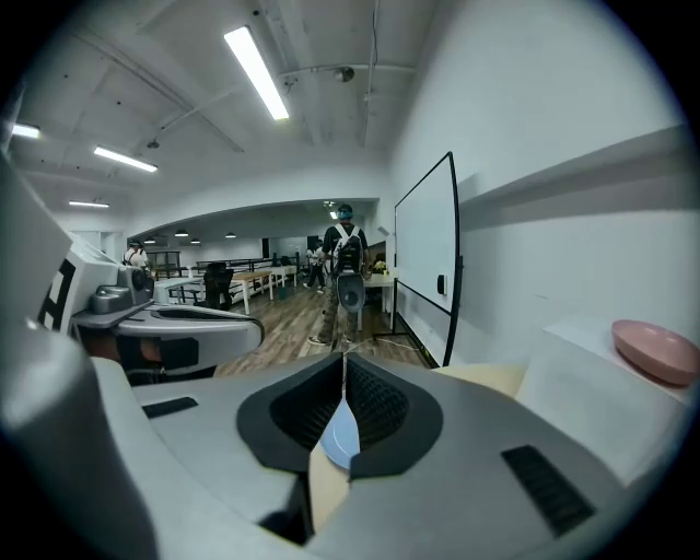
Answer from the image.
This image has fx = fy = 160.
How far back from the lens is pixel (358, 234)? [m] About 1.84 m from the camera.
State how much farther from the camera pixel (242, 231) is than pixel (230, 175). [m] Something like 1.95 m.
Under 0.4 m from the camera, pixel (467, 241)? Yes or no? no
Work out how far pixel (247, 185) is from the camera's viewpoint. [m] That's 2.58 m.
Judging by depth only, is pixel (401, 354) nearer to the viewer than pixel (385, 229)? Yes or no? yes
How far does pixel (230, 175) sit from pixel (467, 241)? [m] Close to 3.82 m.
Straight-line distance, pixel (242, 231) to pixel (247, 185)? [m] Somewhere around 2.35 m.
